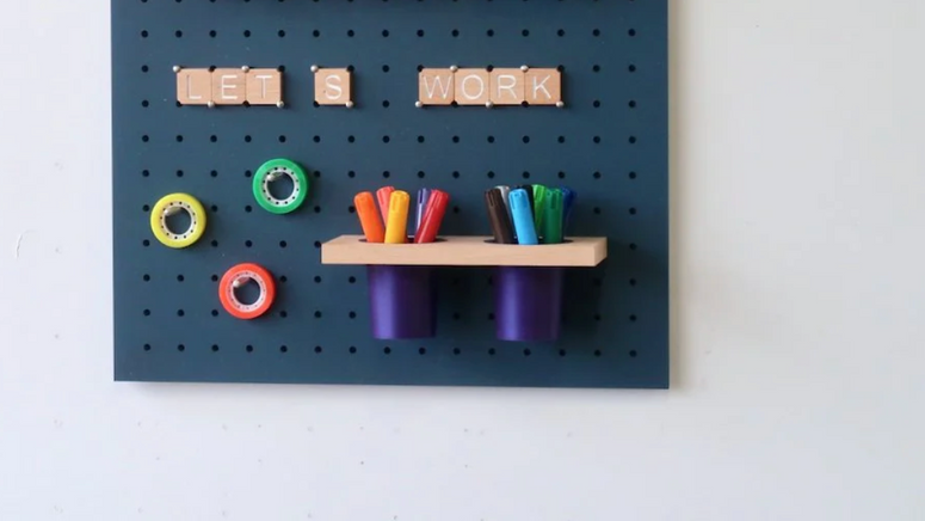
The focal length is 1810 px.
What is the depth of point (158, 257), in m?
1.36
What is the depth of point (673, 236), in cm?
133.1
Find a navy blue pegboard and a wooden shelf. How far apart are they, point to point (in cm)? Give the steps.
Navy blue pegboard: at (396, 132), depth ≈ 133.8 cm
Wooden shelf: at (462, 252), depth ≈ 124.0 cm
Difference across the image ≈ 9.2 cm
Depth difference = 133.8 - 124.0 = 9.8 cm
Distance = sqrt(difference across the image^2 + depth difference^2) = sqrt(9.2^2 + 9.8^2) = 13.4 cm
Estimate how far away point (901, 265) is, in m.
1.32
